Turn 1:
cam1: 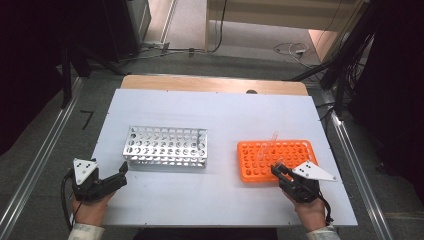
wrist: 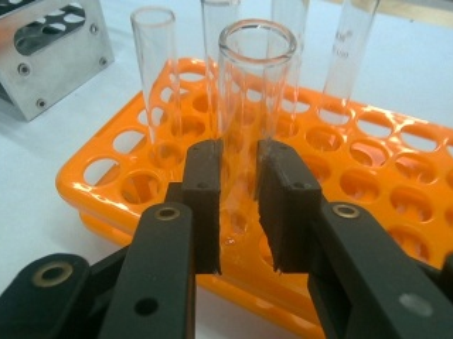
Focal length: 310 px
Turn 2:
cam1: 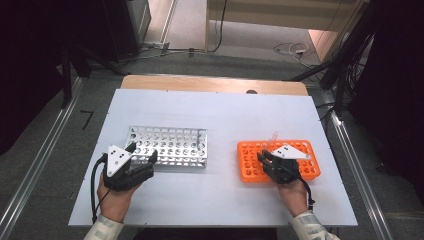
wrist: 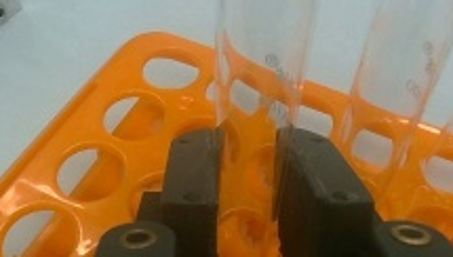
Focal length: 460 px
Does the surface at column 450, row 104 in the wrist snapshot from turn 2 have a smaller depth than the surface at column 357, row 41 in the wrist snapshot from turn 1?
No
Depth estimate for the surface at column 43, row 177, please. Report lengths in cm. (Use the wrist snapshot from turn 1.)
~20.2 centimeters
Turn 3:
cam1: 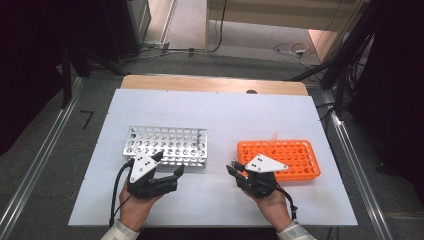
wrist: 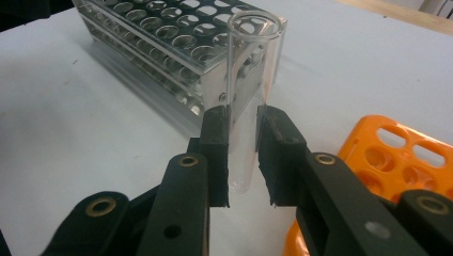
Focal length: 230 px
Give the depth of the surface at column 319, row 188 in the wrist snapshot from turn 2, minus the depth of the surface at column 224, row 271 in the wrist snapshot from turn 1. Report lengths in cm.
-4.2 centimeters
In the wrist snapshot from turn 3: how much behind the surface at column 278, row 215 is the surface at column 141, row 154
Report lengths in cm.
~3.6 centimeters
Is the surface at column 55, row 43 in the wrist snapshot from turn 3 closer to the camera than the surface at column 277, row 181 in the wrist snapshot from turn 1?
No
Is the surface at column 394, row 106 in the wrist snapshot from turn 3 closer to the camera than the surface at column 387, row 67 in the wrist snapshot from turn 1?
Yes
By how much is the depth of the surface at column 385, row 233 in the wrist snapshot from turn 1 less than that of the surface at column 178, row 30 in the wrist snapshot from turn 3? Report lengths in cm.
13.0 centimeters
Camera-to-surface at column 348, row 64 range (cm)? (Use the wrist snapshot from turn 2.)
~22.7 centimeters
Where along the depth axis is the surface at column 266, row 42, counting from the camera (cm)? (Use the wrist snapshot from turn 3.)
~6.9 centimeters
